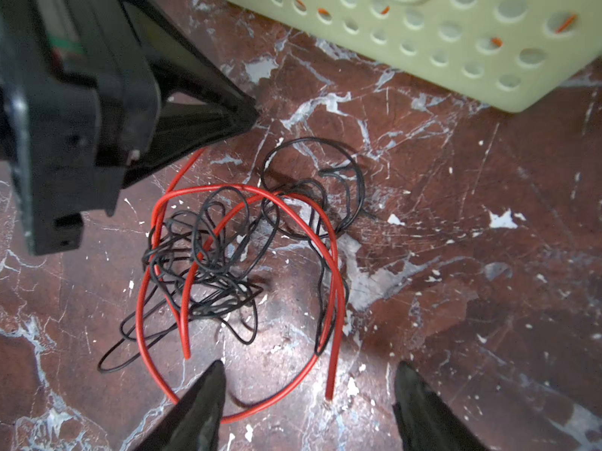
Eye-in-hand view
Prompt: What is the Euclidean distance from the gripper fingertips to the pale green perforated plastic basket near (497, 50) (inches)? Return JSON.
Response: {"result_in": 5.3}

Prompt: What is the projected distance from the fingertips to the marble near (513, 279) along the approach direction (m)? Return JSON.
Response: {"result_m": 0.036}

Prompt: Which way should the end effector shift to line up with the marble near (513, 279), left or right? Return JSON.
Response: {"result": "right"}

